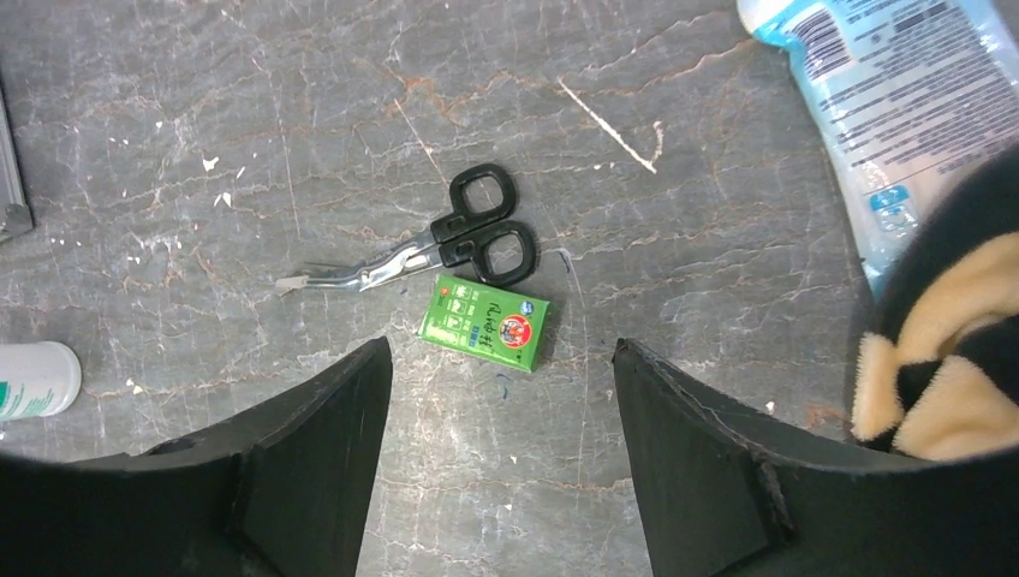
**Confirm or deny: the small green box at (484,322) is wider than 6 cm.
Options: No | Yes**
No

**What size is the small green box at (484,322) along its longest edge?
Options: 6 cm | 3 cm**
6 cm

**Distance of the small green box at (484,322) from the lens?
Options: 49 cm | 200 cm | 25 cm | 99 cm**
25 cm

